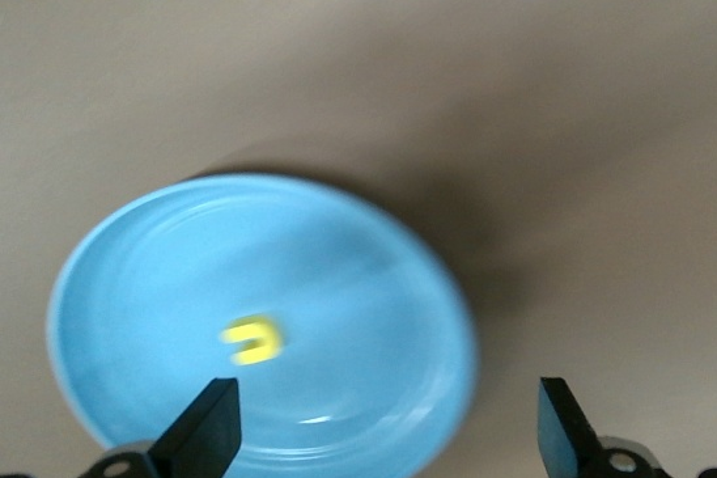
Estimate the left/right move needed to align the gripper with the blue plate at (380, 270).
1.0 cm to the left.
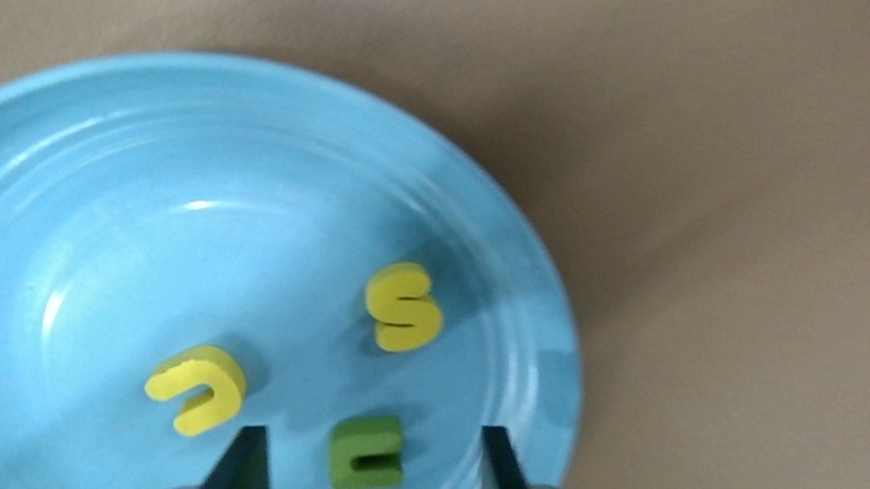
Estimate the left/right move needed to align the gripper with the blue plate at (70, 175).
7.3 cm to the left.
